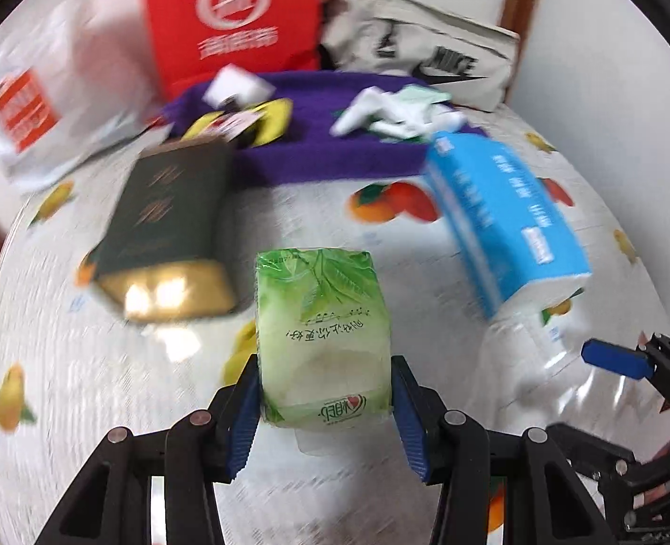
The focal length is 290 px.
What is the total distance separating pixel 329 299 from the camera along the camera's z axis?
0.379 feet

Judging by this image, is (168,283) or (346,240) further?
(346,240)

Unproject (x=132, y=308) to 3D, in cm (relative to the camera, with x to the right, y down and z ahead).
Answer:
(-12.4, 2.1, 14.6)

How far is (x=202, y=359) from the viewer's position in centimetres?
15.9

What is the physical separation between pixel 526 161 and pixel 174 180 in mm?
428

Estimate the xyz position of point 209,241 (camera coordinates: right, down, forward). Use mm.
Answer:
(-62, -16, 134)

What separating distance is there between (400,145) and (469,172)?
72 millimetres

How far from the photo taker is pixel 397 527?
0.111 metres

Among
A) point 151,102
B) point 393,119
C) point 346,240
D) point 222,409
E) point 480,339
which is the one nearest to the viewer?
point 222,409

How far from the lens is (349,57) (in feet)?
1.171

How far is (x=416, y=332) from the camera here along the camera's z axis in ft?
0.589

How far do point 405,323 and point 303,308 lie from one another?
3.68 inches

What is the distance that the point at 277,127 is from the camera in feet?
0.785

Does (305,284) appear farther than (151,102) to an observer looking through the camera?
No

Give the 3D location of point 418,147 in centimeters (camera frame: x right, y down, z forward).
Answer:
(7.6, -11.4, 24.0)

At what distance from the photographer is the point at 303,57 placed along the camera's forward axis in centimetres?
33.6

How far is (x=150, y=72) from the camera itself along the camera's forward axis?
0.274m

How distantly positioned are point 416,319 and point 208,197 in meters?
0.148

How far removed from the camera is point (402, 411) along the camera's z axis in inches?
3.60

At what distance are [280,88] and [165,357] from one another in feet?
1.181

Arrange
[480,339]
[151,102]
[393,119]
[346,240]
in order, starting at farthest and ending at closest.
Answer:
[151,102] → [393,119] → [346,240] → [480,339]

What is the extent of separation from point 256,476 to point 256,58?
1.482 ft

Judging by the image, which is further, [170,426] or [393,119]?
[393,119]
